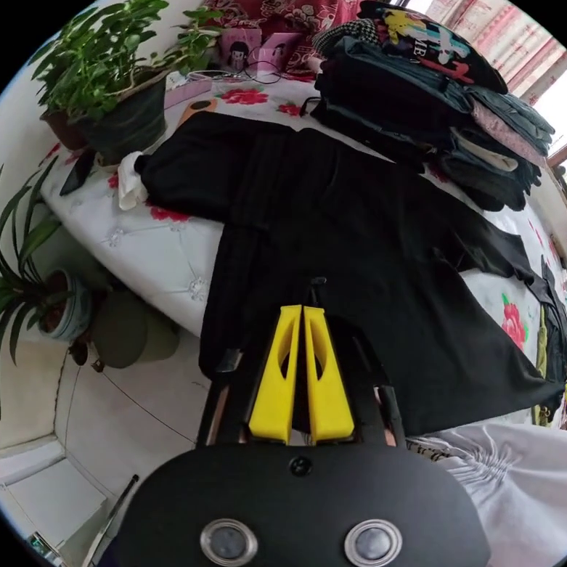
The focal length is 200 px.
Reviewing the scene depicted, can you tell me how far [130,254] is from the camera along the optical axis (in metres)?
0.273

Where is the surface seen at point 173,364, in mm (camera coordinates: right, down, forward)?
(-583, 399, 934)

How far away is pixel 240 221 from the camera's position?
0.278 m

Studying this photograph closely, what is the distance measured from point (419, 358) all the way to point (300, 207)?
11.72 inches

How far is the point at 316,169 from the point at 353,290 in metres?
0.209

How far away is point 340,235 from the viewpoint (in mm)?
309

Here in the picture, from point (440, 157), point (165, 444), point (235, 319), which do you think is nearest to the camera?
point (235, 319)

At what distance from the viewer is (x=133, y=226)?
0.284m

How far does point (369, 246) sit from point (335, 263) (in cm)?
7.6

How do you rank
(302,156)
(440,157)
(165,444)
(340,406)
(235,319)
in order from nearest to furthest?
(340,406)
(235,319)
(302,156)
(440,157)
(165,444)

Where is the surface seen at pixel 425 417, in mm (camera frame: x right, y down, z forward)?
(220, 204, 222)

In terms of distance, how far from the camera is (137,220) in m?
0.288

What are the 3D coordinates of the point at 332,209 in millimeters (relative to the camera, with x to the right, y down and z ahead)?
(78, -124, 322)

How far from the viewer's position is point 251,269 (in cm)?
26.6

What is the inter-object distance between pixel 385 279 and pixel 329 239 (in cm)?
10.7

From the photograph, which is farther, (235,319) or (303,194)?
(303,194)

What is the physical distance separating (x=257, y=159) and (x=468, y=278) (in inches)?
20.62

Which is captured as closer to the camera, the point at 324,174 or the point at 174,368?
the point at 324,174

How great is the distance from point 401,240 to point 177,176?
39.3 cm

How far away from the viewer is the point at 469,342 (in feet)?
0.917

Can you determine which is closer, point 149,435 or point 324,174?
point 324,174

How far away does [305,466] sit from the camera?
0.043 meters

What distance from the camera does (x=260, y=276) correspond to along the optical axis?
0.264 metres
